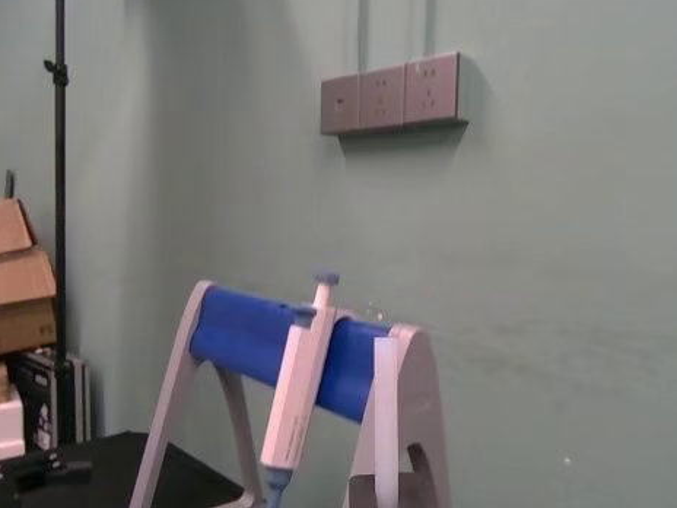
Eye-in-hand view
The camera is separated from the spot at pixel (202, 399) by 51 inches.
Measured point to point, the spot at pixel (326, 275) and the spot at pixel (422, 349) are 4 inches apart.
The vector from the spot at pixel (454, 172) to the spot at pixel (435, 445) has a length of 19 inches.
The estimated distance from the spot at pixel (16, 339) to the spot at pixel (202, 399) is 30 inches.
Subtracting the depth of the spot at pixel (422, 349) from that of the spot at pixel (16, 339) gives 52 inches.
Looking through the camera, the spot at pixel (326, 275) is about 17 inches away.
